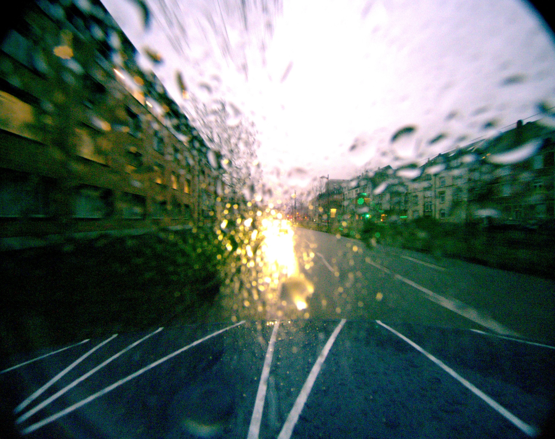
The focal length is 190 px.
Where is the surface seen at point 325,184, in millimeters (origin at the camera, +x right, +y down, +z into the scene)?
(6799, -5451, 28509)

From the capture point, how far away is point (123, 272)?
5.55 m

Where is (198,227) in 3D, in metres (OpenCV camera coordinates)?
(-12.54, 0.93, 30.63)

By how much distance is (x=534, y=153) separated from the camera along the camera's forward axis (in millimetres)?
28787

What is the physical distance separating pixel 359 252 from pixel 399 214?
73.7 m

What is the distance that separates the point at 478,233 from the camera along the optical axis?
15002 millimetres

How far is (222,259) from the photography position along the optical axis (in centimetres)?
721

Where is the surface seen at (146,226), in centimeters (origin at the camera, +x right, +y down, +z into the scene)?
(-1165, 45, 1718)

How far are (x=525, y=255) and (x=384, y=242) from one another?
497 cm

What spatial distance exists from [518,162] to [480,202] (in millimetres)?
7994

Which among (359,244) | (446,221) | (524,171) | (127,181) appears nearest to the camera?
(359,244)

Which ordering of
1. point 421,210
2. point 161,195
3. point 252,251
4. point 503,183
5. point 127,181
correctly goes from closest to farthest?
point 252,251 → point 127,181 → point 161,195 → point 503,183 → point 421,210

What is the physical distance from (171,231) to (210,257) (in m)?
16.3

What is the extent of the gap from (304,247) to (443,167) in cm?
4915

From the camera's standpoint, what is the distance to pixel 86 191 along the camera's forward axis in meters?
11.6

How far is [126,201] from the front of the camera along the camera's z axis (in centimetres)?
1524

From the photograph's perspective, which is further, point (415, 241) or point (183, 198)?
point (183, 198)

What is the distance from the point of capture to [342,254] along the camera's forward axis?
8.28 metres

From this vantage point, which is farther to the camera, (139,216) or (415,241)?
(139,216)

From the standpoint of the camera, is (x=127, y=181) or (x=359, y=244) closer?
(x=359, y=244)

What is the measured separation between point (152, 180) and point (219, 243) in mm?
11513

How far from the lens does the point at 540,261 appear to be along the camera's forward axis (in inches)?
215

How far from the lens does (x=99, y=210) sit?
41.8 ft
